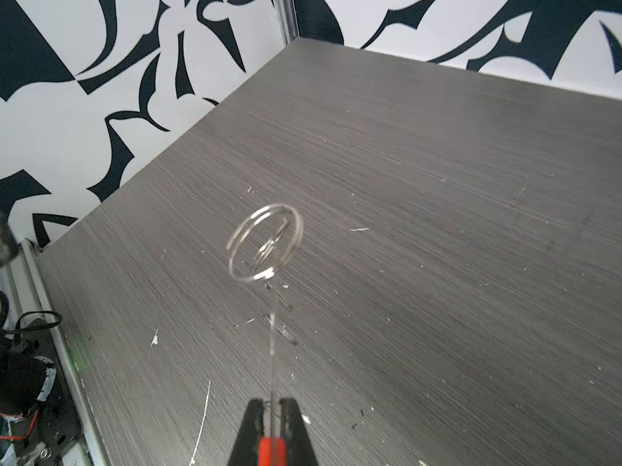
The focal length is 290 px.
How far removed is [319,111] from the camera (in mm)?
545

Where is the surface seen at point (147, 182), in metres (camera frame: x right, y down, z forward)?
(-0.313, -0.090, 0.525)

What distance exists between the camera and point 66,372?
1.089 feet

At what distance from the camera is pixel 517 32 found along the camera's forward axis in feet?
1.603

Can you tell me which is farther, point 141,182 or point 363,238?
point 141,182

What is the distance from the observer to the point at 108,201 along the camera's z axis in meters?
0.516

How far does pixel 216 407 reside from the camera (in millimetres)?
292

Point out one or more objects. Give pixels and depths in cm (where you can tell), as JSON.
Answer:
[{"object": "keyring", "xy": [267, 274]}, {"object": "table", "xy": [460, 208], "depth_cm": 38.2}]

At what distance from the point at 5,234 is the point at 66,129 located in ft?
1.823

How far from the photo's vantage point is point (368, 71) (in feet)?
1.920

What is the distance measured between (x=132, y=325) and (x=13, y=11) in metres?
0.465

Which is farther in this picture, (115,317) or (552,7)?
(552,7)

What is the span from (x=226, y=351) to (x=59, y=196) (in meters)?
0.482

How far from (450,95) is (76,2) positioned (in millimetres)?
610

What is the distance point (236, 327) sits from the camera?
33.9cm

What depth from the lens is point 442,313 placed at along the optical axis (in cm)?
31.6

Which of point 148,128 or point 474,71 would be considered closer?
point 474,71

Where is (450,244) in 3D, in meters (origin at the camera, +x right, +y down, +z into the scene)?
(0.155, 0.014, 0.357)
